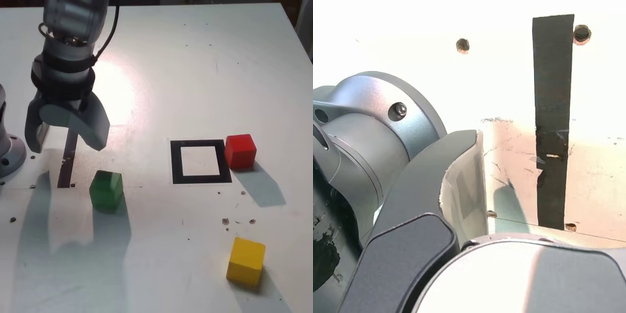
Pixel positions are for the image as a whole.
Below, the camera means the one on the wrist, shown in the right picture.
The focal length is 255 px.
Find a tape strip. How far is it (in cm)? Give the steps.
Position in the image: (553, 117)
Edges: (535, 120), (569, 121)
Apparent size = sqrt((569 - 535)^2 + (121 - 120)^2) = 34 px
Actual size: about 2.0 cm
Depth = focal length * actual size / apparent size = 255 * 2.0 / 34 = 15.0 cm
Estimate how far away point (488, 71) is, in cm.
15.2
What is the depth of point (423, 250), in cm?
6.6
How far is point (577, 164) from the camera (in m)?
0.165
